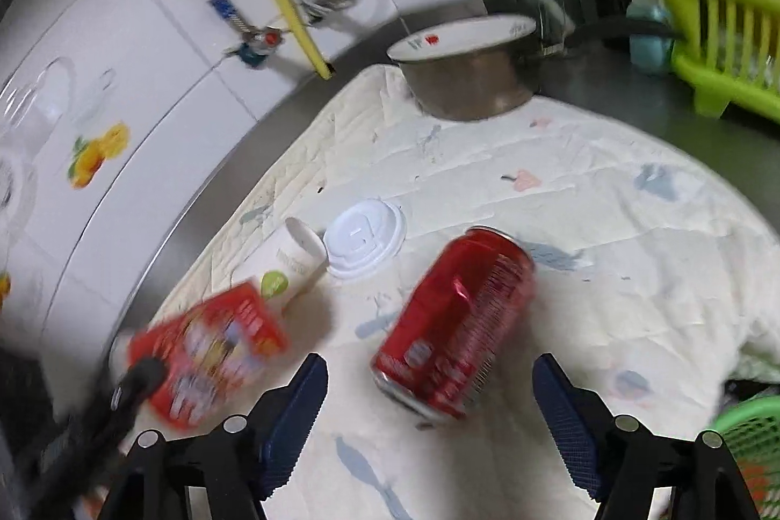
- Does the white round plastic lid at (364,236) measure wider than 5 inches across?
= No.
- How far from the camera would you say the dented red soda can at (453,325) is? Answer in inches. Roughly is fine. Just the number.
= 7
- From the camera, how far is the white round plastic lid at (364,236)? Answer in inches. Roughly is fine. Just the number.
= 12
